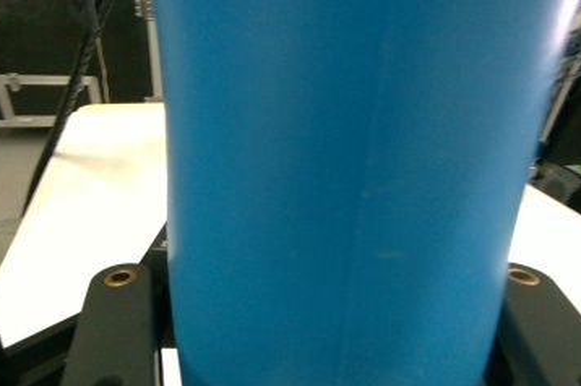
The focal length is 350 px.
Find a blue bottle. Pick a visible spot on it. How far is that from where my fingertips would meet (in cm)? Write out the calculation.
Where the fingertips would meet: pixel (295, 214), depth ≈ 11.2 cm
Blue bottle: pixel (357, 109), depth ≈ 4.2 cm
Forward = object depth - fingertip depth = 4.2 - 11.2 = -7.0 cm
Right of the fingertips ≈ 0.2 cm
Down from the fingertips ≈ -1.7 cm
Total distance = √(forward² + right² + down²) = √((-7.0)² + 0.2² + (-1.7)²) = 7.2 cm
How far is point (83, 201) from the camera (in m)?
0.328
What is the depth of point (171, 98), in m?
0.055
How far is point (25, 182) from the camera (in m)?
1.427
